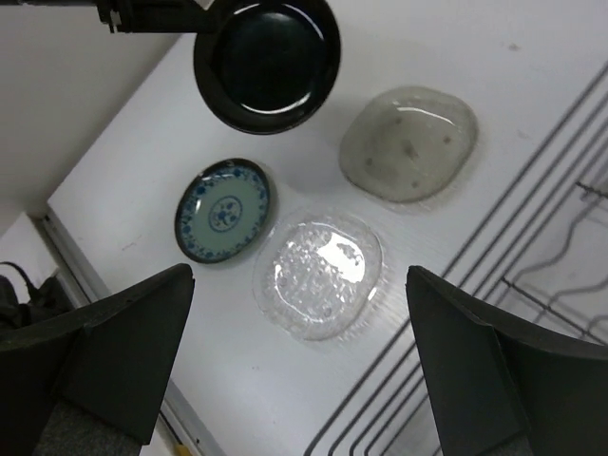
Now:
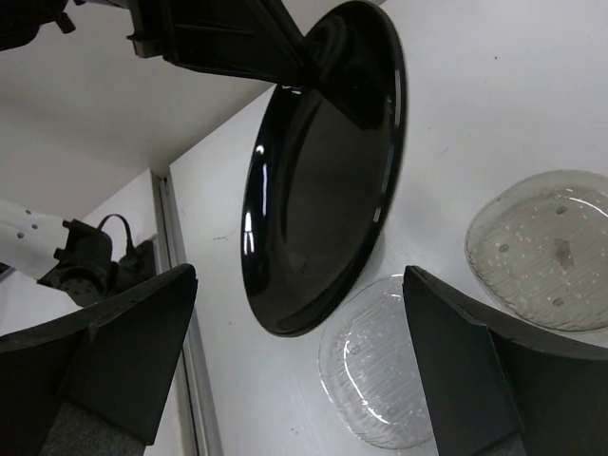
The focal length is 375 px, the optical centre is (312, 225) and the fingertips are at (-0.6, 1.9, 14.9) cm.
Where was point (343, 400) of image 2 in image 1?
[286, 323]
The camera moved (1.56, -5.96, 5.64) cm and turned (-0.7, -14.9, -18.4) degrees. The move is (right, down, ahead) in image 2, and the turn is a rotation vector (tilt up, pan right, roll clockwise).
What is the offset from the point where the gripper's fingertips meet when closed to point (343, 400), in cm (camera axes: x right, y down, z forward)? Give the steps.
In image 1: (286, 323)
Lens distortion: small
Corrected for the turn = (286, 323) rotated by (0.7, 14.9, 18.4) degrees = (353, 321)
Disparity in y = 321 - 400 = -79 px
Pixels from centre = 321 - 225 = 96 px
Depth = (focal length * move down - pixels from centre * move ahead) / disparity = (375 * (-5.96) - 96 * 5.64) / (-79) = (-2235 - 541.44) / (-79) = -2776.44 / (-79) = 35.1 cm
Right of the camera ~ 2.9 cm
Down from the camera ~ 16.6 cm
Offset = (right, down, depth) - fingertips = (2.9, 16.6, 35.1) - (-0.6, 1.9, 14.9) = (3.5, 14.7, 20.2) cm
Would the fingertips close on that exact spot? no
